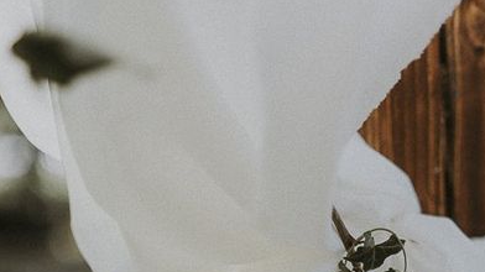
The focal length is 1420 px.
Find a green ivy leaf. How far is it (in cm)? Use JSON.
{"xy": [56, 57], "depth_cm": 54.3}
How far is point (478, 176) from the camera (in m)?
0.698
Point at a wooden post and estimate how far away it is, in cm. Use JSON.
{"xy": [483, 85], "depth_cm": 68.6}
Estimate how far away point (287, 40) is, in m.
0.556
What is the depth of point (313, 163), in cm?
55.9
